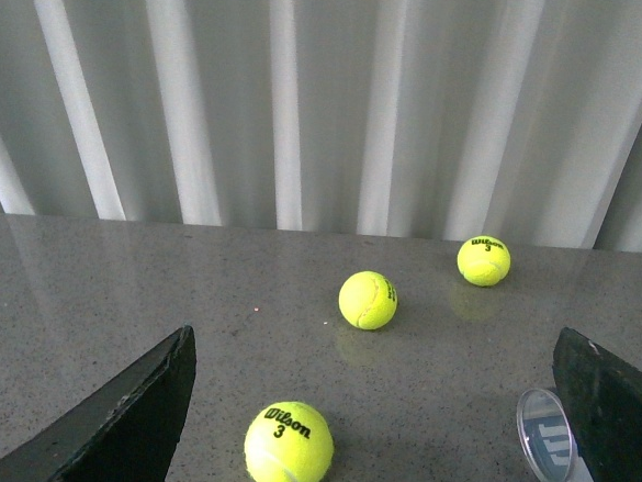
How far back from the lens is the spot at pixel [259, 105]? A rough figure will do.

It's roughly 630 mm from the lens.

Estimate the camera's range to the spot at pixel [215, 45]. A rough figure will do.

About 584 mm.

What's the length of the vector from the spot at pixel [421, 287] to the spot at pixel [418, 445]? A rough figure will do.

Close to 251 mm.

